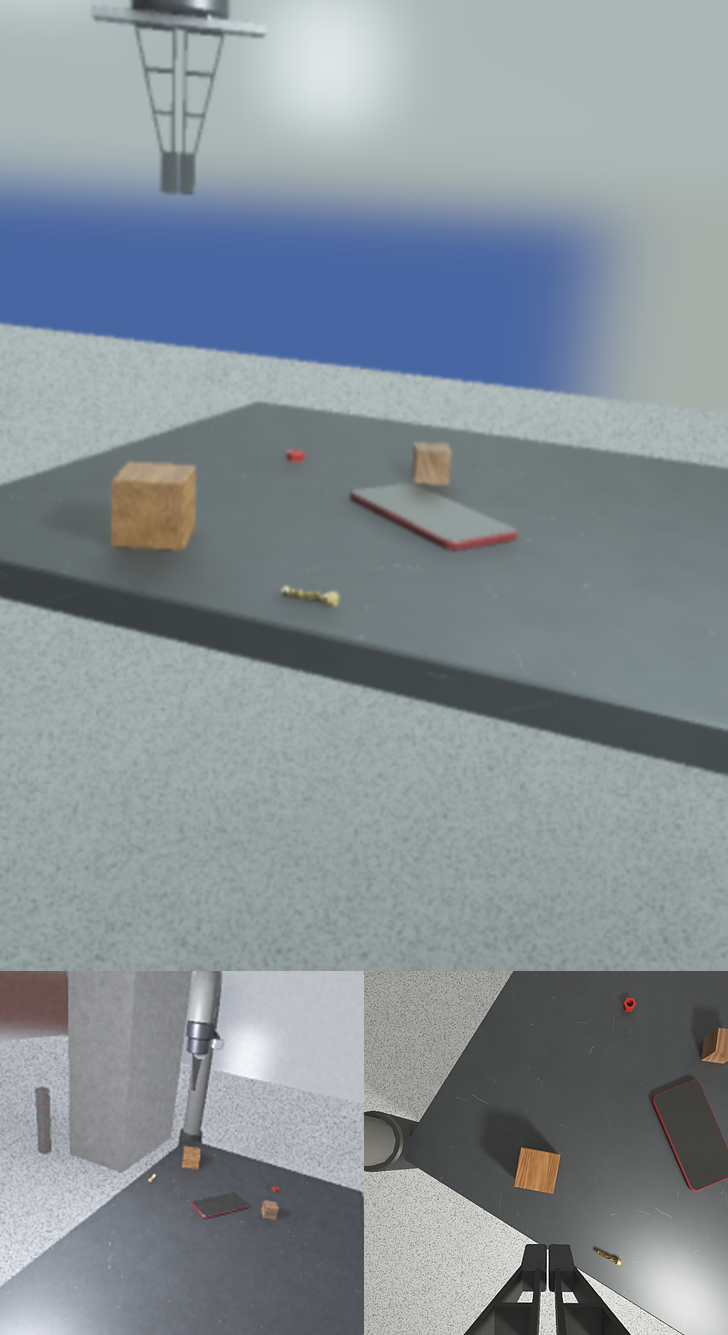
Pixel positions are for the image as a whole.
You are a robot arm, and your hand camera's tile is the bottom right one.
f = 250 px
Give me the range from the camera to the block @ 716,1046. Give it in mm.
The block @ 716,1046 sits about 347 millimetres away.
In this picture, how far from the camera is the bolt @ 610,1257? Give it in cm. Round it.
Roughly 37 centimetres.
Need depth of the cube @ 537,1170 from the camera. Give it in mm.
328 millimetres.
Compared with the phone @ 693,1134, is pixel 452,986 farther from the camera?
yes
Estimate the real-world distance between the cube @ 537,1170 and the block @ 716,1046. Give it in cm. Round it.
roughly 30 centimetres
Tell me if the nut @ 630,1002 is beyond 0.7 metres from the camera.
no
